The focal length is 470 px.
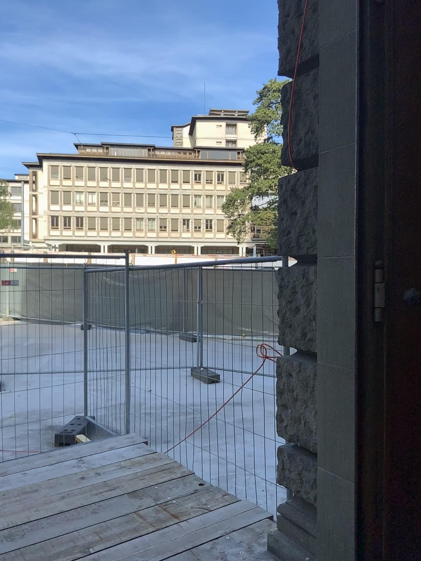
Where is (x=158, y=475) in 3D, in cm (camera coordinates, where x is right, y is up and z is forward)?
(-40, -157, 365)

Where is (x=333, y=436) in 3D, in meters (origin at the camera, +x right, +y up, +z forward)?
(0.58, -0.76, 2.20)

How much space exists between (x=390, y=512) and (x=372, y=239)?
1.02m

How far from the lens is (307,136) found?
236cm

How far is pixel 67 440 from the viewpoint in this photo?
478cm

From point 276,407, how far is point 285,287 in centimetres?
69

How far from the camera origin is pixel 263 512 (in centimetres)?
316

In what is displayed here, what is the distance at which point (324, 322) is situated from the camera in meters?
2.30

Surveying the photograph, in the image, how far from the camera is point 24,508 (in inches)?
124

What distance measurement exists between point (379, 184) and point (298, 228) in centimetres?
71

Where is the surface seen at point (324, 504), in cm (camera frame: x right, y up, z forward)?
(55, -109, 222)

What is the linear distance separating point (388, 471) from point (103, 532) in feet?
6.32

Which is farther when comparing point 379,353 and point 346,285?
point 346,285

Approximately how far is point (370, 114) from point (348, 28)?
1.39ft

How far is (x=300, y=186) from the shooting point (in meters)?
2.40

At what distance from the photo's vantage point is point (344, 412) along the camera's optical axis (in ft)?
6.98

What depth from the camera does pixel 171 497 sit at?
10.8 feet

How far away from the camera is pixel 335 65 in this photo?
212 cm

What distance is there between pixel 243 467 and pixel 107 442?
1308mm
